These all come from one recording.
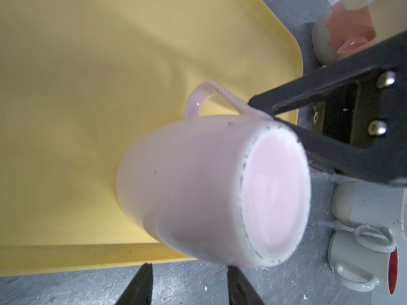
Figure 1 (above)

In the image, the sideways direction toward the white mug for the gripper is right.
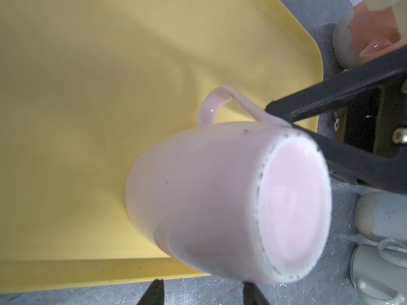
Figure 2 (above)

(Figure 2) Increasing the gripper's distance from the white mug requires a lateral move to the left.
